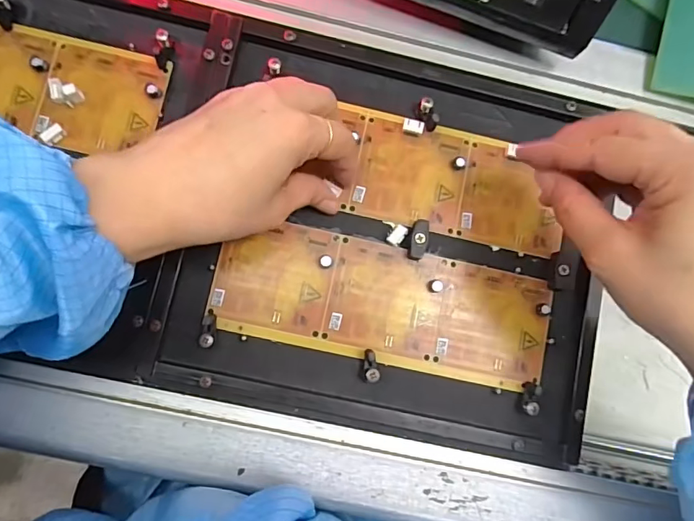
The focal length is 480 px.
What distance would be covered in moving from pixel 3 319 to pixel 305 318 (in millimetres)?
158

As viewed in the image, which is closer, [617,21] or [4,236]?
[4,236]

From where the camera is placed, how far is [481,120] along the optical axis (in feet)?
1.088

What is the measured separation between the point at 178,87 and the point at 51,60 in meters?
0.079

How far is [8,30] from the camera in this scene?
30.0 centimetres

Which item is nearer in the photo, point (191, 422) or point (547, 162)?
point (547, 162)

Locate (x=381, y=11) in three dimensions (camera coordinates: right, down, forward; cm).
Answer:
(2.3, -16.7, 32.5)

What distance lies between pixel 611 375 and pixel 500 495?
19.8 cm

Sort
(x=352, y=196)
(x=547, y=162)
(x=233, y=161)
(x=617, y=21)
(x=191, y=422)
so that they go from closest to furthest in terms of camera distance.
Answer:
(x=233, y=161) < (x=547, y=162) < (x=191, y=422) < (x=352, y=196) < (x=617, y=21)

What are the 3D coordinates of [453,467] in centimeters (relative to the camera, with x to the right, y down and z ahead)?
(6.4, 12.5, 29.3)

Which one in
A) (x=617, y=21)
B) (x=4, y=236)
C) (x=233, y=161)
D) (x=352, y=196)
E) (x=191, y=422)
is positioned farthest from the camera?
(x=617, y=21)

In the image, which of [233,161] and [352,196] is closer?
[233,161]

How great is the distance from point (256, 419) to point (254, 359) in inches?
1.39

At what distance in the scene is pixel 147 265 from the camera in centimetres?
28.6

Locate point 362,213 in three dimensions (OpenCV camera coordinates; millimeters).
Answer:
(10, -30, 311)

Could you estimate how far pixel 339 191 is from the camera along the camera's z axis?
30.5cm

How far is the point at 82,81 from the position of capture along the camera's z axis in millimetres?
302

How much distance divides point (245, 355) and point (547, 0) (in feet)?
0.906

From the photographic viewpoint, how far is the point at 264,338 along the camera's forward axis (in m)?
0.298

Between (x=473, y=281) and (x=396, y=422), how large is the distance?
0.334 feet

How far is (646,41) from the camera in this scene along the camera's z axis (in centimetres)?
33.8

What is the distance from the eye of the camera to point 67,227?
0.584 ft

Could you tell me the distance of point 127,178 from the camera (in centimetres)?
21.5
